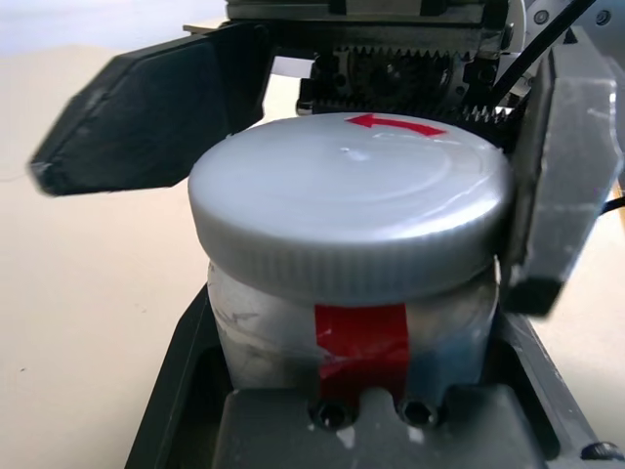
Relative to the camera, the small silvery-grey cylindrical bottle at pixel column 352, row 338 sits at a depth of 67 millimeters.
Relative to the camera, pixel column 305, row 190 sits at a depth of 70 millimeters.
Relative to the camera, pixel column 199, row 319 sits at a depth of 92 millimeters.
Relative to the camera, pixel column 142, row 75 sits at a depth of 94 millimeters.
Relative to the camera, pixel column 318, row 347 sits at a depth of 68 millimeters.
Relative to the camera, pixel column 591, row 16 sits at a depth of 147 millimeters.
